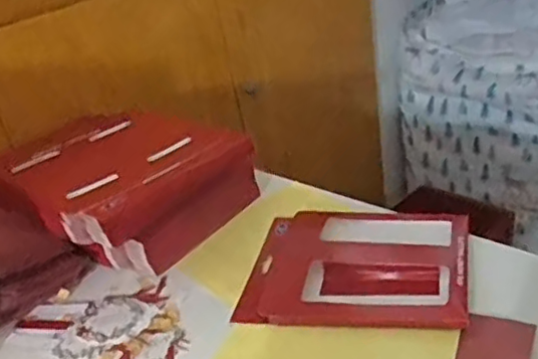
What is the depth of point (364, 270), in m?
0.67
